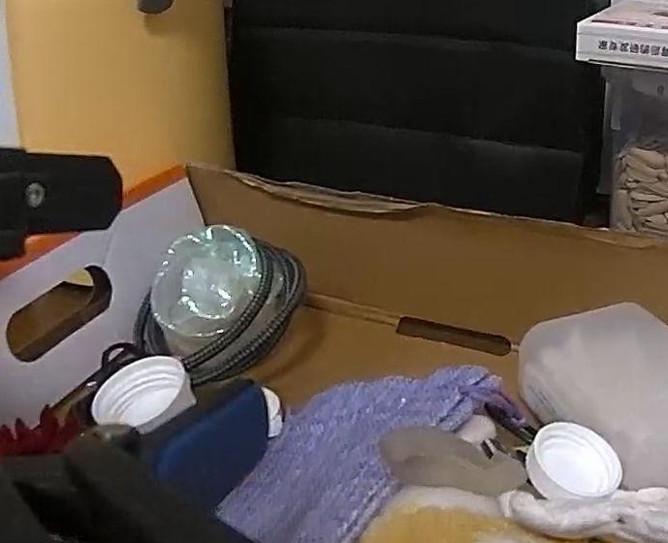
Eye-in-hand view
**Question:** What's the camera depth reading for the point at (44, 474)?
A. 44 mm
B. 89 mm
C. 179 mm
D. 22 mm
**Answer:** B. 89 mm

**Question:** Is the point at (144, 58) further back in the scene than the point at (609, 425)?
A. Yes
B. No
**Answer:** A. Yes

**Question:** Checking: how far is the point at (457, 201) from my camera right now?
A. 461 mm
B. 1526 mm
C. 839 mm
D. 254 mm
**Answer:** A. 461 mm

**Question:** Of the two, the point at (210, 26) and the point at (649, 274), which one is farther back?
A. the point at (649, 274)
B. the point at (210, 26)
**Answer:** B. the point at (210, 26)

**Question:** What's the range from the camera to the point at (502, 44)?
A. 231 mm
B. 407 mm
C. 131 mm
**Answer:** B. 407 mm

